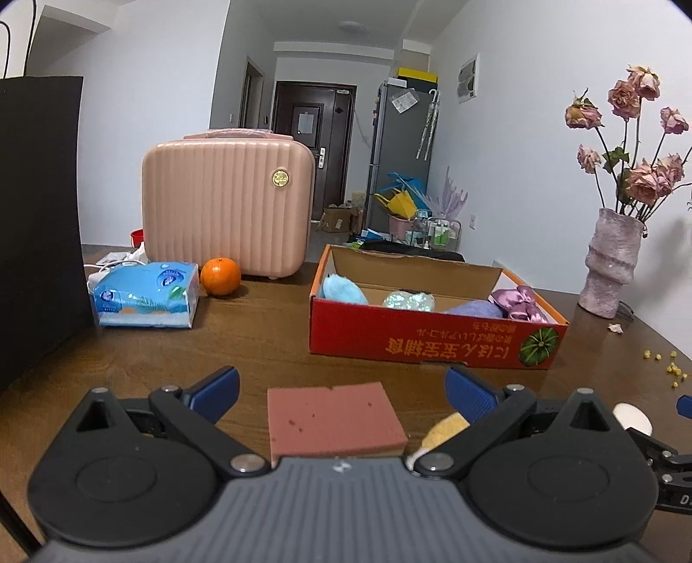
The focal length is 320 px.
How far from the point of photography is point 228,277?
1.528 ft

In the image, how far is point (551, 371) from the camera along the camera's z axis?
1.207 feet

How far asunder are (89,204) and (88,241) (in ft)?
1.341

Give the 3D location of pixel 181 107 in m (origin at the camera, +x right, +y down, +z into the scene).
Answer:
(-1.389, -1.562, 2.205)

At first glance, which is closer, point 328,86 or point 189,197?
point 189,197

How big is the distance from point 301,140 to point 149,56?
2.689 meters

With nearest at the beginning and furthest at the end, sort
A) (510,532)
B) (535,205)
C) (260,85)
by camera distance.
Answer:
(510,532)
(535,205)
(260,85)

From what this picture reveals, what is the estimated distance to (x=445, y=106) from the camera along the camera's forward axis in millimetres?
2448

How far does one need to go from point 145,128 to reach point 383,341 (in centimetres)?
301.9

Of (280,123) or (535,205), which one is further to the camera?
(280,123)

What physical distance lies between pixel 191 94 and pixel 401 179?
198.2 cm

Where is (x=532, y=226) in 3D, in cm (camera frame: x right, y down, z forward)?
(84.1, -28.1, 125.0)

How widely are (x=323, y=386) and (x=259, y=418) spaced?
3.08 inches

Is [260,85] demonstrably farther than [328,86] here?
No

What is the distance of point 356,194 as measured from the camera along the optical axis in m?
4.655

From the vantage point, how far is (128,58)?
193.1 centimetres

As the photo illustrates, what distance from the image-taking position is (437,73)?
266.8 centimetres

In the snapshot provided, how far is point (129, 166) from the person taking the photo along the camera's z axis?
2361 millimetres

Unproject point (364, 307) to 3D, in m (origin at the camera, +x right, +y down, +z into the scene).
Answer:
(0.022, 0.018, 0.338)

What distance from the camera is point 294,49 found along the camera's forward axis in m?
3.582

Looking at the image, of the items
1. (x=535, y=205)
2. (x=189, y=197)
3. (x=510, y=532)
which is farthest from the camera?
(x=535, y=205)

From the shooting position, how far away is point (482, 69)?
1.650m

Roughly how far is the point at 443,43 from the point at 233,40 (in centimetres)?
203.2
